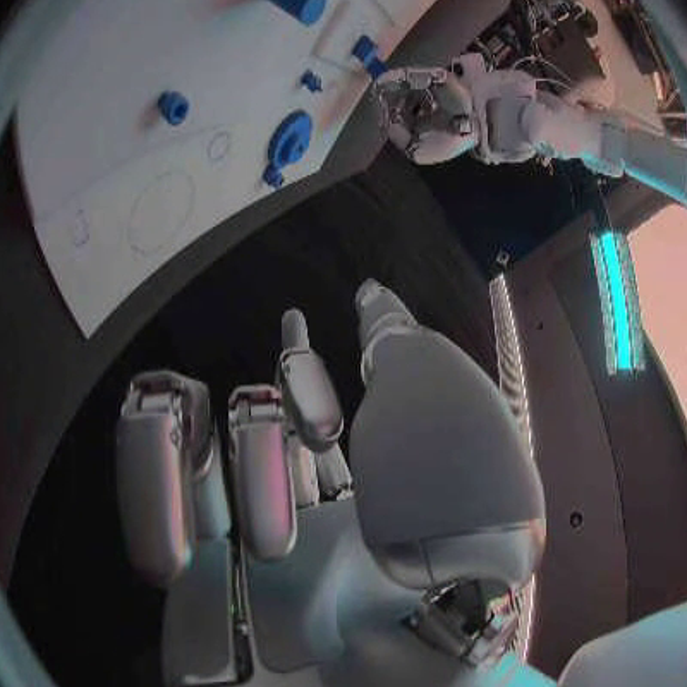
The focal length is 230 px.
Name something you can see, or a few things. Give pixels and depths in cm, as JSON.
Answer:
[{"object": "disc", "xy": [289, 133], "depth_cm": 21.1}]

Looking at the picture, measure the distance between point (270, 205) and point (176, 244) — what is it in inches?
8.15

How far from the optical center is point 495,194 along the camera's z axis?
8.109 feet

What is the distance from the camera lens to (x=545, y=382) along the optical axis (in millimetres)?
1702

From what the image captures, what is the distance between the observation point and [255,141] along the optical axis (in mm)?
192

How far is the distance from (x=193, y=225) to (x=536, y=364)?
107.85 inches

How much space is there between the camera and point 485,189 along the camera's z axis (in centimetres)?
249.5

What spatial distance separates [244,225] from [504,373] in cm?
276.5

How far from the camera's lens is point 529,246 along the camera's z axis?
262.3cm

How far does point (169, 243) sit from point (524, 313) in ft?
10.664

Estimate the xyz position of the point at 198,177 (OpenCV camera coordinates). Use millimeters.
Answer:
(-127, -117, 161)

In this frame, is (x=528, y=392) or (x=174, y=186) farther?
(x=528, y=392)

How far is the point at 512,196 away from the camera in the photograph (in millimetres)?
2378

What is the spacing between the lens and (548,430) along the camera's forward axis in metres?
1.464

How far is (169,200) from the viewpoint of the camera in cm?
14.6

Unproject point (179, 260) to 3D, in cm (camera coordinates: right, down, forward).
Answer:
(-19.7, -8.2, 23.3)
